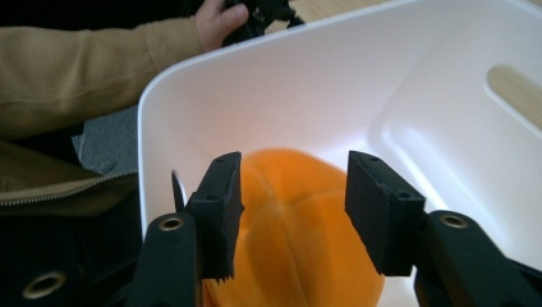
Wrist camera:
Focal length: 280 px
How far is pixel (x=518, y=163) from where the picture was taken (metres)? 0.218 m
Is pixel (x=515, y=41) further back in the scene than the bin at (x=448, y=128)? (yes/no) no
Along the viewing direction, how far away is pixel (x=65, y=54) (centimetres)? 31.3 cm
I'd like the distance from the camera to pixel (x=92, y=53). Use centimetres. 31.9 cm
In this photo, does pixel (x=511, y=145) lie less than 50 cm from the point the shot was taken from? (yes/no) yes
